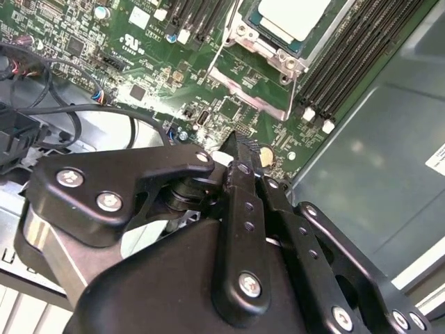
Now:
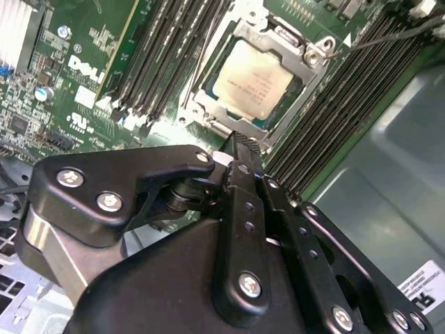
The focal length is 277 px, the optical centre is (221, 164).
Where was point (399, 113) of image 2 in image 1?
[428, 30]
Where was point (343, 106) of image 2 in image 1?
[375, 25]
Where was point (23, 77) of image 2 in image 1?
out of view
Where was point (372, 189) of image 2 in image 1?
[405, 93]
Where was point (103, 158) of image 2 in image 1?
on the gripper
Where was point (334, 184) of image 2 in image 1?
[365, 103]
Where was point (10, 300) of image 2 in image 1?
hidden
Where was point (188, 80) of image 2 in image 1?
[234, 0]
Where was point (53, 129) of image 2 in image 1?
[106, 51]
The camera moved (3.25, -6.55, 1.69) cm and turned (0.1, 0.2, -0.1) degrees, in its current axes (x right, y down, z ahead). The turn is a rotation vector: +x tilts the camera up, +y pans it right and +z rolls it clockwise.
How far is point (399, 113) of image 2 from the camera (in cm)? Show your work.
In image 1: (428, 30)
Lens distortion: small
With the camera's turn undone = (428, 30) rotated by (-0.1, -0.2, 0.1) degrees = (427, 31)
Parallax in y = 31 - 113 = -82 px
Pixels from centre = 31 - 164 = -133 px
Depth = (focal length · move down - pixels from centre · move ahead) / parallax = (277 · (-6.55) - (-133) · 1.69) / (-82) = (-1814.35 - (-224.77)) / (-82) = -1589.58 / (-82) = 19.4 cm
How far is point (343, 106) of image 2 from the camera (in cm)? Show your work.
In image 1: (375, 25)
Lens distortion: small
With the camera's turn undone = (375, 25) rotated by (-0.1, -0.2, 0.1) degrees = (374, 26)
Parallax in y = 26 - 106 = -80 px
Pixels from centre = 26 - 164 = -138 px
Depth = (focal length · move down - pixels from centre · move ahead) / parallax = (277 · (-6.55) - (-138) · 1.69) / (-80) = (-1814.35 - (-233.22)) / (-80) = -1581.13 / (-80) = 19.8 cm
